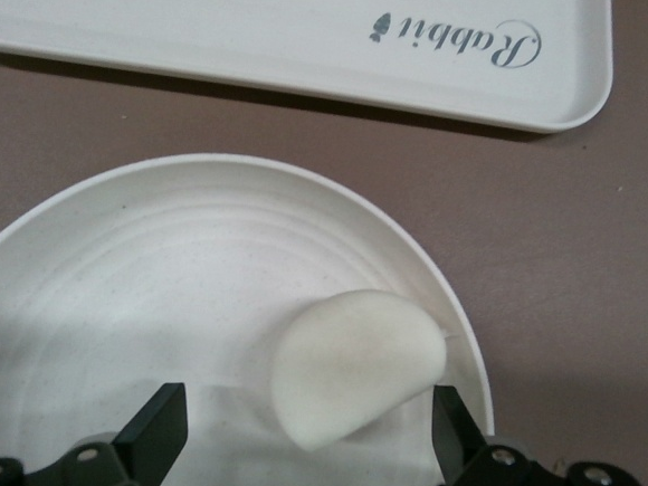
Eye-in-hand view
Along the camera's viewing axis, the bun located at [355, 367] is one hundred thirty-eight millimetres out.
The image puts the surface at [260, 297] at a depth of one hundred sixty-nine millimetres.
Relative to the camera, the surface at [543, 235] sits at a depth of one hundred ninety-three millimetres.
